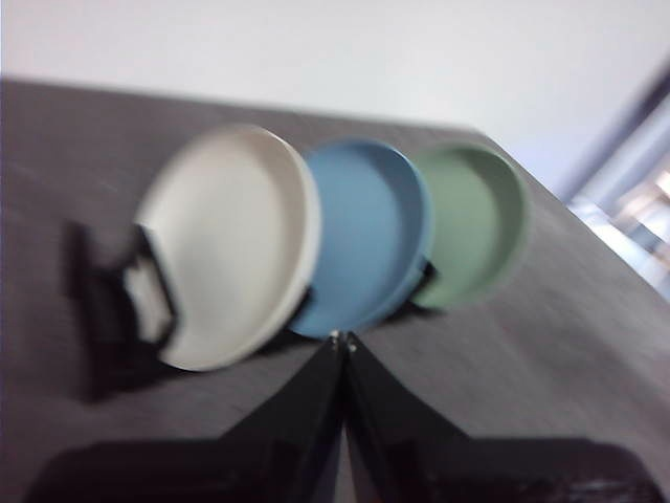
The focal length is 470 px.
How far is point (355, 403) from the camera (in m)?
0.098
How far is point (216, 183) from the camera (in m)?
0.425
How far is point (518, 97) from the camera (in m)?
1.141
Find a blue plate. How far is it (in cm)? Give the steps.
Position in the image: (375, 199)
Edges: (357, 330), (373, 142)
Apparent size = √((373 - 357)² + (330 - 142)²) = 189 px
Real size ≈ 17.7 cm
Distance from the camera = focal length × real size / apparent size = 470 × 17.7 / 189 = 44.0 cm
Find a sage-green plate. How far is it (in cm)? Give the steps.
Position in the image: (475, 188)
Edges: (470, 144), (470, 301)
Apparent size = 301 - 144 = 157 px
Real size ≈ 17.5 cm
Distance from the camera = focal length × real size / apparent size = 470 × 17.5 / 157 = 52.4 cm
